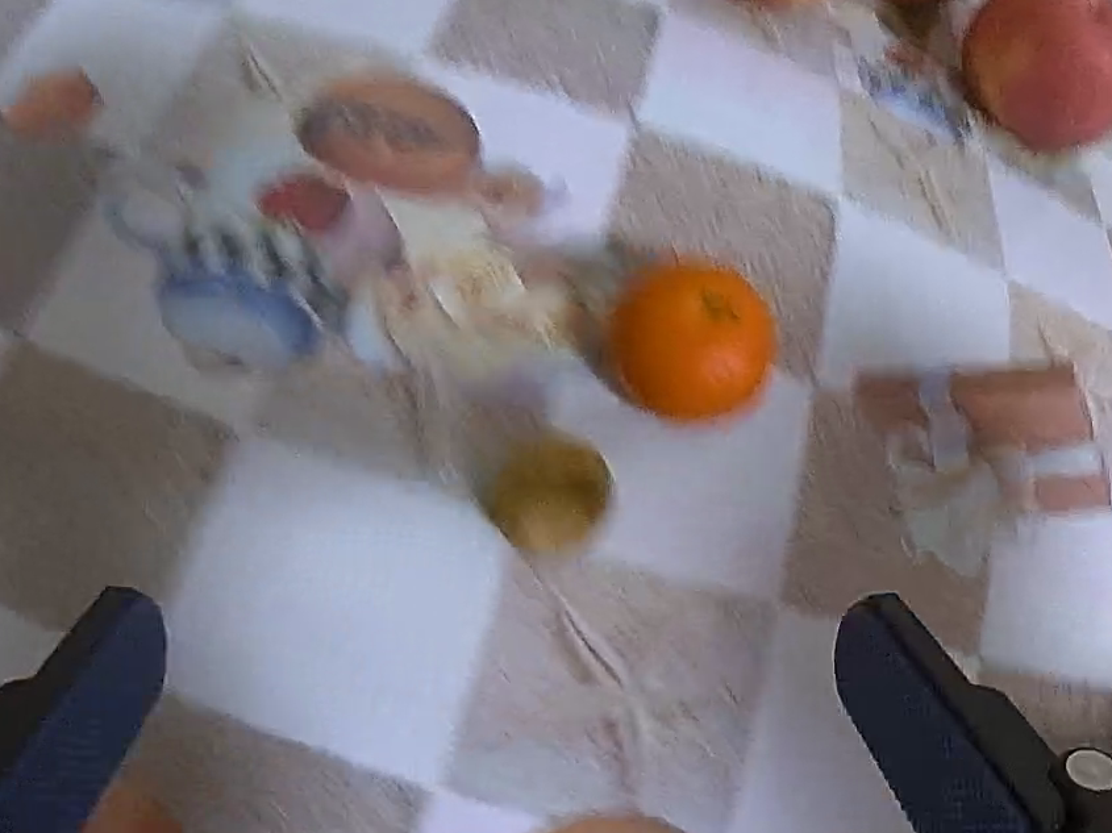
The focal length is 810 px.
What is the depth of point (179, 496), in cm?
17.0
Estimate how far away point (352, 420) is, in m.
0.185
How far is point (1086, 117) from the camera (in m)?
0.240
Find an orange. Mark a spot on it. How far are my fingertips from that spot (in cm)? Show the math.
Where the fingertips would meet: pixel (492, 568), depth ≈ 13.1 cm
Orange: pixel (694, 337), depth ≈ 17.2 cm
Forward = object depth − fingertip depth = 17.2 − 13.1 = 4.1 cm
Right of the fingertips ≈ 4.4 cm
Down from the fingertips ≈ -3.9 cm
Total distance = √(forward² + right² + down²) = √(4.1² + 4.4² + (-3.9)²) = 7.2 cm
